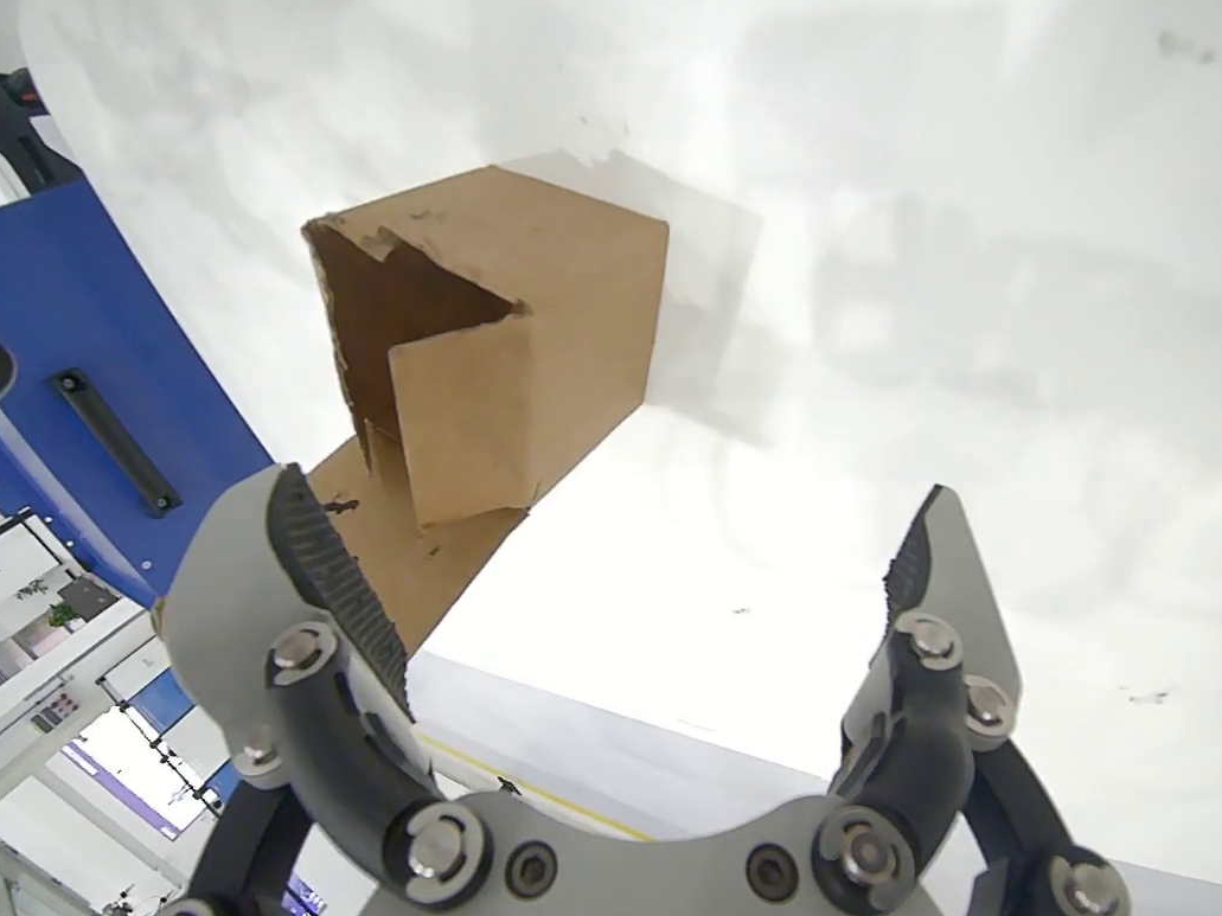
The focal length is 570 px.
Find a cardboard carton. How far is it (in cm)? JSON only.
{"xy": [440, 473], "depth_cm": 16.6}
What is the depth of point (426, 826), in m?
0.06
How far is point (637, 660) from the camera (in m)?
0.39
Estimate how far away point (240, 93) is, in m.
0.26
